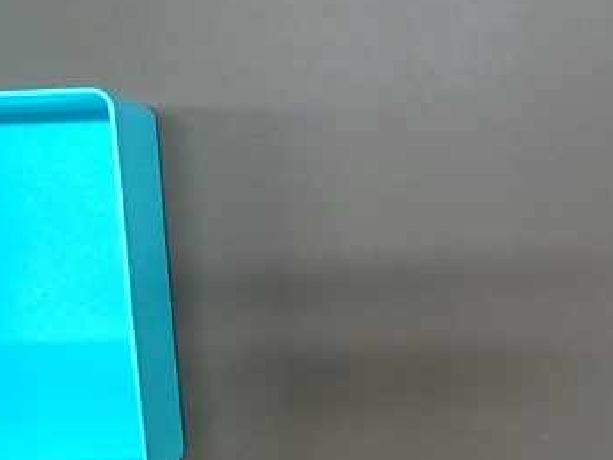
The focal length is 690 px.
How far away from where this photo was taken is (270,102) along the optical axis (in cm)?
54.2

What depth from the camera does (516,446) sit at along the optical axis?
0.560 meters

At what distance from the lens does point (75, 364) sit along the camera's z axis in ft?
1.943

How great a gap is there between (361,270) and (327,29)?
7.51 inches

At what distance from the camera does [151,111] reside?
555 mm

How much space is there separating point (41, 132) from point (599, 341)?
47.5 cm

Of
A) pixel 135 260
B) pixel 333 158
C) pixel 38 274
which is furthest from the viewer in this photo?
pixel 38 274

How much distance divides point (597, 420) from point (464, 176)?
0.232 m

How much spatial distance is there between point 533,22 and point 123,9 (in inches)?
12.40

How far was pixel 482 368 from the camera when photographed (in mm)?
553

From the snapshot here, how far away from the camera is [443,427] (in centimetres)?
56.6

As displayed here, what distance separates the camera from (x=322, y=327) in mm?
566

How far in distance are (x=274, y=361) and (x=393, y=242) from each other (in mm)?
140

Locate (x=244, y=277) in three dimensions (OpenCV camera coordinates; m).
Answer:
(-0.049, 0.039, 0.568)

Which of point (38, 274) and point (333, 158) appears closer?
point (333, 158)

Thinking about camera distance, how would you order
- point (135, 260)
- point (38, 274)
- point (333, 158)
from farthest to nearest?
1. point (38, 274)
2. point (333, 158)
3. point (135, 260)

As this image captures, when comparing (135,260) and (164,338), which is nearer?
(135,260)

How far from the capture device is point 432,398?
56.4 centimetres

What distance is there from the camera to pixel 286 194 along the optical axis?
0.553 m

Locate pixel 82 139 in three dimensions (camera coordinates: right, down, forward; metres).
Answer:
(-0.173, -0.071, 0.560)

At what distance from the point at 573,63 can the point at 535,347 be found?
227 millimetres

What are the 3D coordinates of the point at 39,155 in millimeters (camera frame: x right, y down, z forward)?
(-208, -59, 566)

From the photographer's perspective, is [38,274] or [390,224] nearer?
[390,224]
